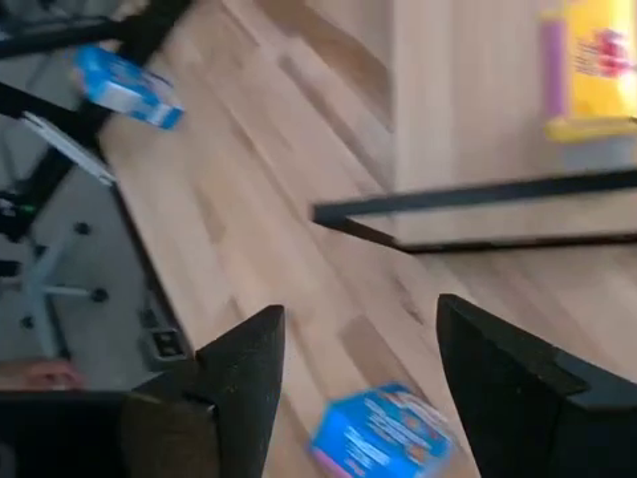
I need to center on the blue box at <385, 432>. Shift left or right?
right

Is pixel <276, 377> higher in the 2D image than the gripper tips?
no

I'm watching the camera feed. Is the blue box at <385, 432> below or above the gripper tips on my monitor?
below

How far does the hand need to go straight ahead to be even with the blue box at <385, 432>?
about 14.0 cm

